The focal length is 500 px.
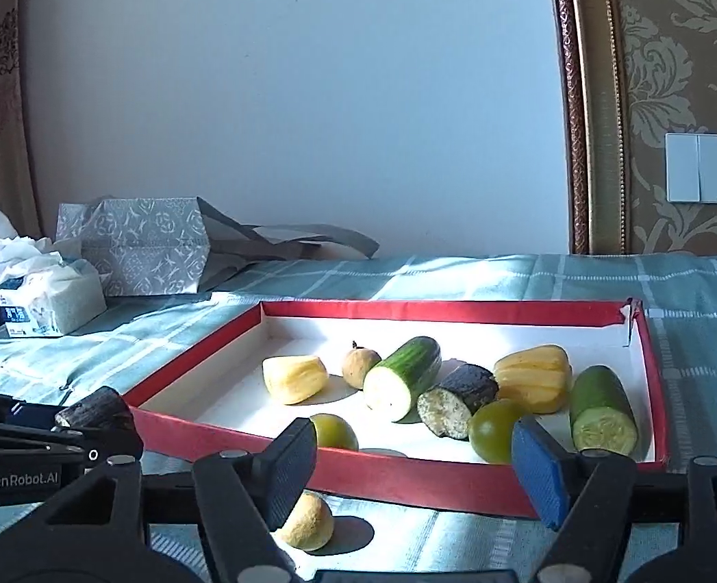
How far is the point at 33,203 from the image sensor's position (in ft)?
3.775

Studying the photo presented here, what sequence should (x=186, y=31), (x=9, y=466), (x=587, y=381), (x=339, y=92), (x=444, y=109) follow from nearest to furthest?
(x=9, y=466) → (x=587, y=381) → (x=444, y=109) → (x=339, y=92) → (x=186, y=31)

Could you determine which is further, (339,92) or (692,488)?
(339,92)

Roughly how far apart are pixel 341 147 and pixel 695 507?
786 mm

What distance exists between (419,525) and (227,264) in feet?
1.620

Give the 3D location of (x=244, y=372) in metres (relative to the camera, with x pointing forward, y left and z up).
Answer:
(0.393, 0.090, -0.062)

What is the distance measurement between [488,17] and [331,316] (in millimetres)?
503

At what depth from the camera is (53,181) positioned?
1122mm

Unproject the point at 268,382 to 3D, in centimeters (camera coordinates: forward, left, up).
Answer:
(33.8, 6.1, -6.1)

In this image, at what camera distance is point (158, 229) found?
2.007ft

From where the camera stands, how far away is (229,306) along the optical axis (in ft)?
1.838

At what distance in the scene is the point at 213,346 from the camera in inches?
15.48

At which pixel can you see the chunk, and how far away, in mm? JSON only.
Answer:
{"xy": [95, 406], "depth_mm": 227}

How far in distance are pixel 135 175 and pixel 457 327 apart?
871 mm

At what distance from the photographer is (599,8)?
0.515 m

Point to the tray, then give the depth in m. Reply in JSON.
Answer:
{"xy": [420, 484], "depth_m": 0.217}

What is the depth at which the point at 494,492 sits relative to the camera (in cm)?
20.3

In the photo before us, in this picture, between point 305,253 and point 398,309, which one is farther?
point 305,253

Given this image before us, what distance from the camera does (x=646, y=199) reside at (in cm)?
57.5
